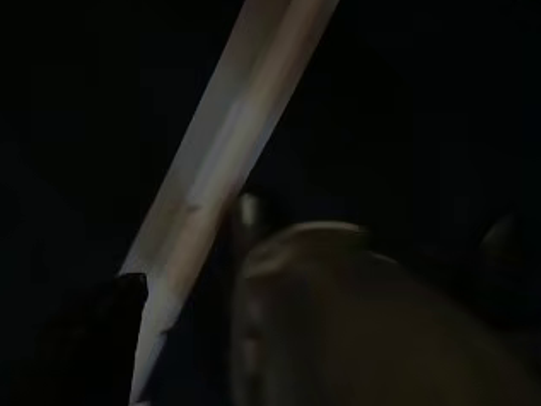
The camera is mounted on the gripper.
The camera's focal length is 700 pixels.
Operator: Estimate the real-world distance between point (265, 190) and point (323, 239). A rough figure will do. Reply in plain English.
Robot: The distance from point (265, 190) to point (323, 239) is 0.24 meters.
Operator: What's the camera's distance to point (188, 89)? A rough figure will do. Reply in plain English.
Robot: From the lens, point (188, 89) is about 0.61 meters away.
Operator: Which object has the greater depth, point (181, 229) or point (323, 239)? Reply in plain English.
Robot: Of point (181, 229) and point (323, 239), the camera is farther from point (181, 229).
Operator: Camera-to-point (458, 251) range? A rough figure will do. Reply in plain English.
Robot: Measured from the camera, point (458, 251) is 0.64 meters away.
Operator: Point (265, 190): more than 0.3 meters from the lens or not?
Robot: Yes
